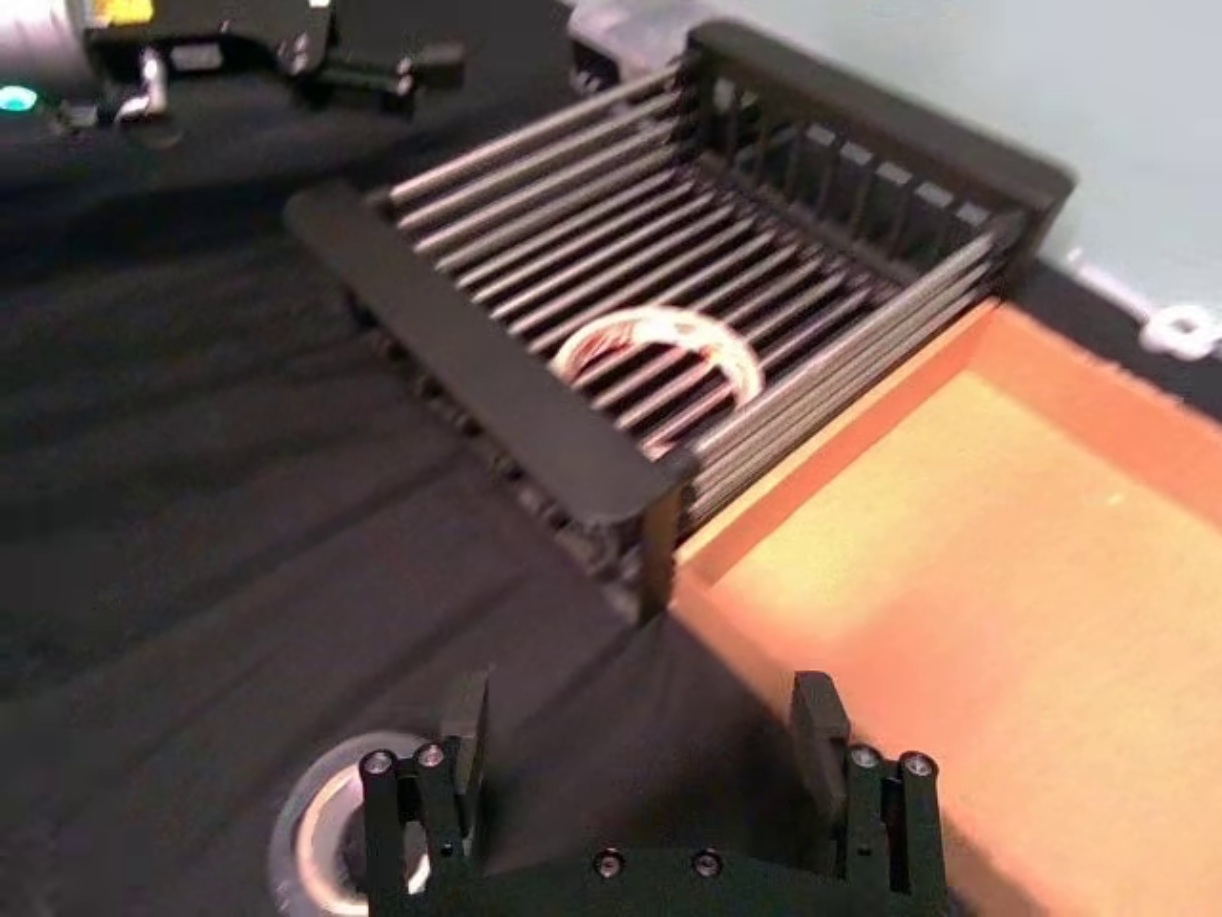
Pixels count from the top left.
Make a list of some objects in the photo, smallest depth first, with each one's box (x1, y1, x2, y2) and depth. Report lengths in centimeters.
1. roll of tape: [267, 732, 430, 917]; 23.3 cm
2. orange box: [676, 302, 1222, 915]; 30.1 cm
3. white plastic ring: [552, 306, 766, 407]; 35.9 cm
4. black metal dish rack: [288, 21, 1073, 617]; 40.4 cm

